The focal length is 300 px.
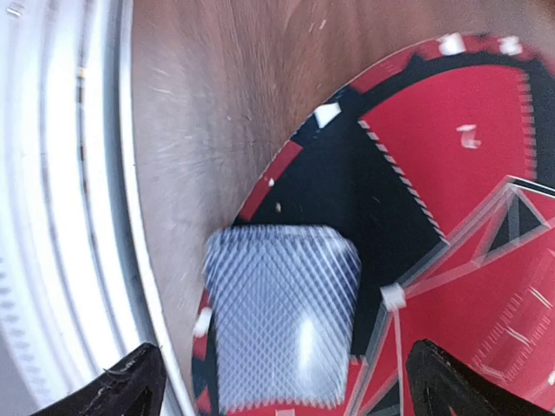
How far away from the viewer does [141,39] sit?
12.9 centimetres

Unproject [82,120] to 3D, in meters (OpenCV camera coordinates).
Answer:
(-0.109, -0.047, 0.132)

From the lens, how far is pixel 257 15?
0.436ft

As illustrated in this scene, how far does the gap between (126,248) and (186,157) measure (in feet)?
0.197

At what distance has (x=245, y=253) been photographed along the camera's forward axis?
0.117 m

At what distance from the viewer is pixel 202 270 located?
0.148m

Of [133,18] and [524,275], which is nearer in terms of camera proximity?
[133,18]

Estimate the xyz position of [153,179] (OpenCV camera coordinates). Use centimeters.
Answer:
(-6.5, -1.3, 14.0)

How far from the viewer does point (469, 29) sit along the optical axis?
0.463 feet

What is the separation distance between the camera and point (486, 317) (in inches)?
6.62

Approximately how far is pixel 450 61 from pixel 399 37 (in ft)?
0.116

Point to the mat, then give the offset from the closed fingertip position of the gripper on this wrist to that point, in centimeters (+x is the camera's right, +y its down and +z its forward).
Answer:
(451,173), offset (9.6, -7.3, 5.9)

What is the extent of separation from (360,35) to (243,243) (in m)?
0.124

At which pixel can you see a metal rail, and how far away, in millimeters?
(79,217), 138 millimeters

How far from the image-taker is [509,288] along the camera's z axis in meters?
0.167

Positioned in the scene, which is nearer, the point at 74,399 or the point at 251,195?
the point at 74,399

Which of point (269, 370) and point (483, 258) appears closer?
point (269, 370)

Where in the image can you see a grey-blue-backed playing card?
[282, 316]

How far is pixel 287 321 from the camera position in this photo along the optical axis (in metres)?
0.123

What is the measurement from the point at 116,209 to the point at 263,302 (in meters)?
0.091
